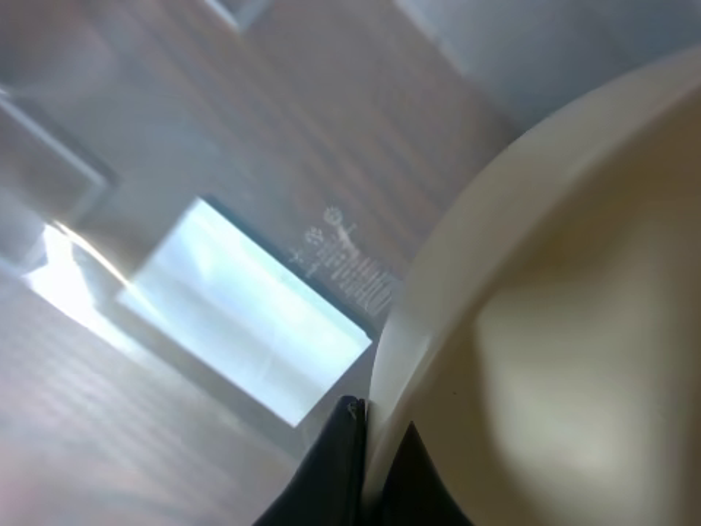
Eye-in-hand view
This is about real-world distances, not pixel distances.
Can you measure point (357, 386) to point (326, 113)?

15.8 centimeters.

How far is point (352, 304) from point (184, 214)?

10.5 centimeters.

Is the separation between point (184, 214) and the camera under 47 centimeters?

Yes.

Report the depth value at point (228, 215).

25.9 centimeters.

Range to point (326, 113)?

25.0 centimeters.

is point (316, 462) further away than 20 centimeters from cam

No.

